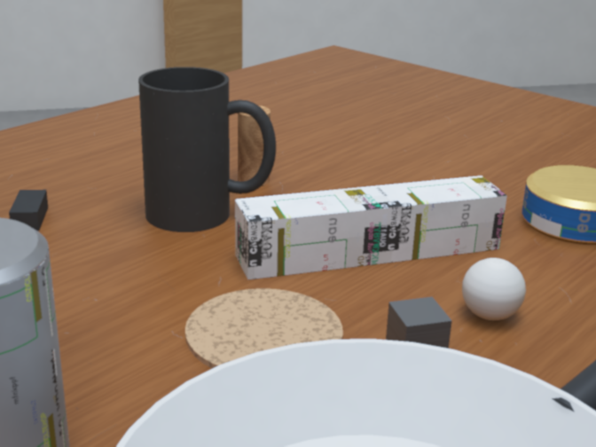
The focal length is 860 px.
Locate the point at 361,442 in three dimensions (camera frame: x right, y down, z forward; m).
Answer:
(0.032, 0.112, 0.440)

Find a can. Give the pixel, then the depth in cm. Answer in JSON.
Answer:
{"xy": [579, 205], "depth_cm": 64.9}

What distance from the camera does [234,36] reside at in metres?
2.850

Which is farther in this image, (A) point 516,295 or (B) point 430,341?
(A) point 516,295

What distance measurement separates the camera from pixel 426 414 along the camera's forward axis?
443mm

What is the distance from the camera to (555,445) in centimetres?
41.0

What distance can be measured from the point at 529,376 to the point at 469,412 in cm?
3.5

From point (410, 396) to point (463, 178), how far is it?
253mm

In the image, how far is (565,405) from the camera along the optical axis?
411 mm

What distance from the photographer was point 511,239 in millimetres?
669

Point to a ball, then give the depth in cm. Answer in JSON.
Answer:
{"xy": [493, 289], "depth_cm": 53.6}

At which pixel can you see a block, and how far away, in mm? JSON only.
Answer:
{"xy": [30, 207], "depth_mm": 656}

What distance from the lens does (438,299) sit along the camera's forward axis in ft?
1.908

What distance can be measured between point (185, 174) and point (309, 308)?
0.154 m

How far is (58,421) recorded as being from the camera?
401 mm

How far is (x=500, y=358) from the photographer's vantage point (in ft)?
1.705

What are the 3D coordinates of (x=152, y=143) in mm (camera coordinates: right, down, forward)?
(-108, -60, 639)

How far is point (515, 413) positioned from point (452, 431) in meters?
0.033

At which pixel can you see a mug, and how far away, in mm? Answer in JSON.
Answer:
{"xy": [193, 147], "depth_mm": 633}

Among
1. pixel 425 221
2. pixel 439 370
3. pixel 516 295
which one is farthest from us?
pixel 425 221
